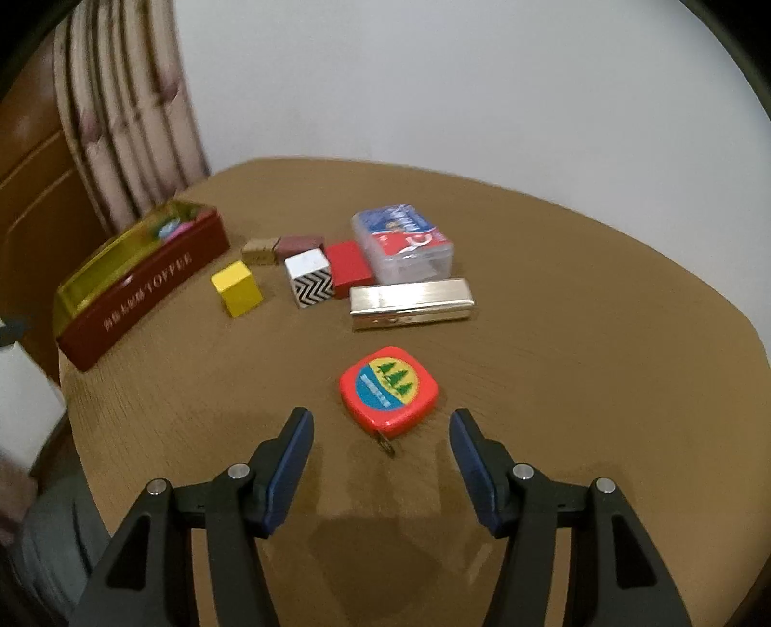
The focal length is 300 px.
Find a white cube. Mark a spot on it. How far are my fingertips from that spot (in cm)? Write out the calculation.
Where the fingertips would meet: at (385, 420), depth ~ 12.9 cm
White cube: at (309, 270), depth ~ 21.4 cm
Ahead = object depth - fingertip depth = 21.4 - 12.9 = 8.5 cm
Right of the fingertips ~ -5.7 cm
Down from the fingertips ~ -8.8 cm
Total distance = sqrt(ahead**2 + right**2 + down**2) = sqrt(8.5**2 + (-5.7)**2 + (-8.8)**2) = 13.5 cm
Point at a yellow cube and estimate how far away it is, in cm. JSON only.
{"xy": [236, 286], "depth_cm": 21.5}
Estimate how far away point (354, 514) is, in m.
0.142
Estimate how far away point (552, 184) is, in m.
0.346
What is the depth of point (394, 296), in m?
0.213
